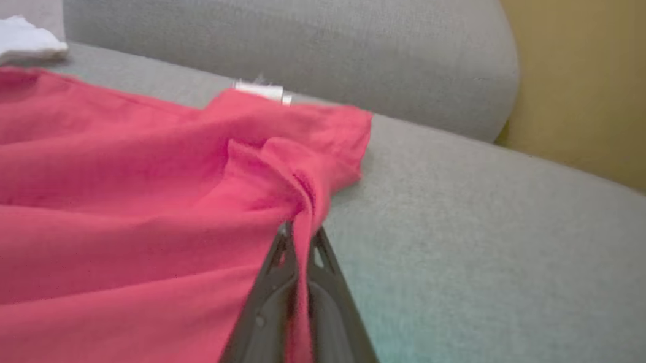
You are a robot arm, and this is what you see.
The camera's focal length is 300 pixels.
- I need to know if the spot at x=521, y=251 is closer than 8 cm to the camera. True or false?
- false
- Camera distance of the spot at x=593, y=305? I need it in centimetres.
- Estimated at 16.7 cm.
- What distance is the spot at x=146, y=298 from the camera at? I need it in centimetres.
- It's about 9.6 cm away.
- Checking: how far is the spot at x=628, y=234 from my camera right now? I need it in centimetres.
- That's 22.6 cm.
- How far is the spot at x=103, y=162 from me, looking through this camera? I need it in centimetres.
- Roughly 12.0 cm from the viewpoint.
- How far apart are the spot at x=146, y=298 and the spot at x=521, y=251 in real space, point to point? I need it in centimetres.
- They're about 18.9 cm apart.
